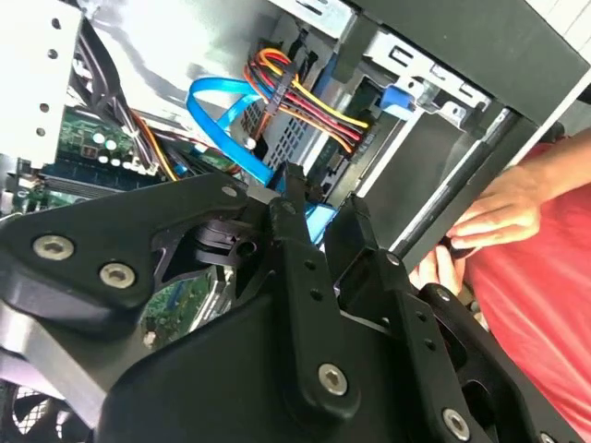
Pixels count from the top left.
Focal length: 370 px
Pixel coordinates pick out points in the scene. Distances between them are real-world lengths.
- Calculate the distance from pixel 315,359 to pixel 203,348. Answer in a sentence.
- Measured in 3D, the distance from pixel 315,359 to pixel 203,348 is 20 mm.
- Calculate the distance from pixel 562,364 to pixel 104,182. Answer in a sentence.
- Measured in 3D, the distance from pixel 562,364 to pixel 104,182 is 742 mm.
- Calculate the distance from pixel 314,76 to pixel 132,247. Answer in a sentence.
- Measured in 3D, the distance from pixel 314,76 to pixel 132,247 is 178 mm.
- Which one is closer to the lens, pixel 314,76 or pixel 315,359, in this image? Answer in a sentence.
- Between pixel 314,76 and pixel 315,359, the lens is nearest to pixel 315,359.
